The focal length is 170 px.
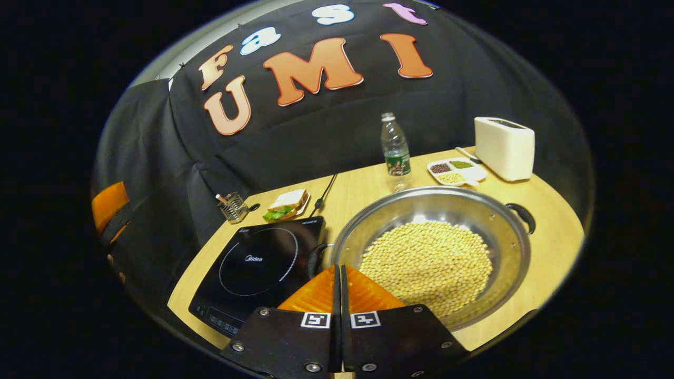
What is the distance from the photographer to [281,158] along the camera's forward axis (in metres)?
0.725

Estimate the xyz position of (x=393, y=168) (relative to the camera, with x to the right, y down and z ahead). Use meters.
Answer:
(0.131, -0.067, 0.382)

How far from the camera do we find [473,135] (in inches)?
21.61

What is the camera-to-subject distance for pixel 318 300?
89 millimetres

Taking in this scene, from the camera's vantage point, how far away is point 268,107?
0.591 metres

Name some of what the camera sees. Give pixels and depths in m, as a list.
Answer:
- pot (432, 252): 0.200 m
- induction cooktop (260, 260): 0.258 m

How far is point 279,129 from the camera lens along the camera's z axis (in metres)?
0.648

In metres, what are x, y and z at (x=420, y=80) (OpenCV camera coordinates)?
(0.330, -0.515, 0.470)

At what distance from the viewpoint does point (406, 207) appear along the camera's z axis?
0.883ft

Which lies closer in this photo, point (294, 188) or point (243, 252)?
point (243, 252)

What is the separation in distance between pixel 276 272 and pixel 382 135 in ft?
1.240

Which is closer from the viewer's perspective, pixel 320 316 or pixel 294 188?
pixel 320 316

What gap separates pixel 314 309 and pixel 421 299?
5.74 inches

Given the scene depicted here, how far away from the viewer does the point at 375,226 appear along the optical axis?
0.263m

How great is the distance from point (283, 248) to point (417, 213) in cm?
24.8

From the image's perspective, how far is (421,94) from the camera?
1.661ft

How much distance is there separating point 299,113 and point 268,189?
455 mm

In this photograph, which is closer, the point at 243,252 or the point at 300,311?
the point at 300,311
